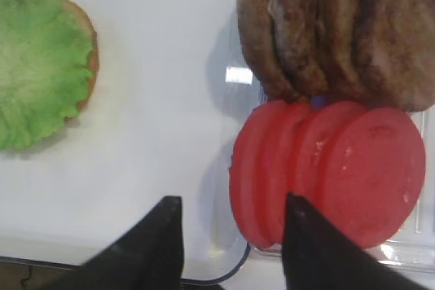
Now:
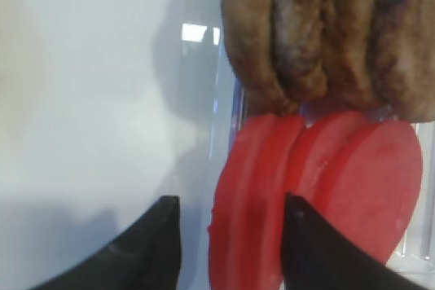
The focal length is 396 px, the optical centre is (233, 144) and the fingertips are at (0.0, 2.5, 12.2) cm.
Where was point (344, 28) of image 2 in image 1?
[331, 37]
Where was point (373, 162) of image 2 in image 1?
[369, 140]
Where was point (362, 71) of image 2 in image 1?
[350, 68]
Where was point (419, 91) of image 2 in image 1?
[398, 82]
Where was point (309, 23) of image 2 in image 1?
[297, 33]
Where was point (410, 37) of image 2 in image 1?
[382, 41]
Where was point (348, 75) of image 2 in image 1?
[339, 71]
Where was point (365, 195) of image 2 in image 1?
[364, 166]
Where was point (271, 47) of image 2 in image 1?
[274, 51]
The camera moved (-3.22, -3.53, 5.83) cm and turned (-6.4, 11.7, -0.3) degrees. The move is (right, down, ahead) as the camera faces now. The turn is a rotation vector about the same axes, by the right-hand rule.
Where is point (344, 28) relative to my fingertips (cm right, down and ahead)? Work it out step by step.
Same point in image 1: (331, 37)
Lens distortion: small
Without the rotation = (331, 37) rotated by (6.4, -11.7, 0.3) degrees = (251, -8)
Shift in x = 251 − 344 = -93 px
Pixels from centre = 251 − 233 = 18 px
Depth = (focal length × move right − pixels from centre × move ahead) ÷ shift = (396 × (-3.22) − 18 × 5.83) ÷ (-93) = (-1275.12 − 104.94) ÷ (-93) = -1380.06 ÷ (-93) = 14.8 cm
Right of the camera = (x − centre x) × depth ÷ focal length = (344 − 233) × 14.8 ÷ 396 = 4.1 cm
Down from the camera = (y − centre y) × depth ÷ focal length = (28 − 144) × 14.8 ÷ 396 = -4.3 cm
From the fingertips = (right, down, depth) − fingertips = (4.1, -4.3, 14.8) − (0.0, 2.5, 12.2) = (4.1, -6.8, 2.6) cm
If I closed now, would that point be between the fingertips? no
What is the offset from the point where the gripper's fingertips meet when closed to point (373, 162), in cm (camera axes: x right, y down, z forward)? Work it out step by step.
Same point in image 1: (369, 140)
Lens distortion: small
Without the rotation = (369, 140) rotated by (6.4, -11.7, 0.3) degrees = (284, 97)
Shift in x = 284 − 373 = -89 px
Pixels from centre = 284 − 233 = 51 px
Depth = (focal length × move right − pixels from centre × move ahead) ÷ shift = (396 × (-3.22) − 51 × 5.83) ÷ (-89) = (-1275.12 − 297.33) ÷ (-89) = -1572.45 ÷ (-89) = 17.7 cm
Right of the camera = (x − centre x) × depth ÷ focal length = (373 − 233) × 17.7 ÷ 396 = 6.3 cm
Down from the camera = (y − centre y) × depth ÷ focal length = (162 − 144) × 17.7 ÷ 396 = 0.8 cm
From the fingertips = (right, down, depth) − fingertips = (6.3, 0.8, 17.7) − (0.0, 2.5, 12.2) = (6.3, -1.7, 5.5) cm
If I closed now, would that point be between the fingertips? no
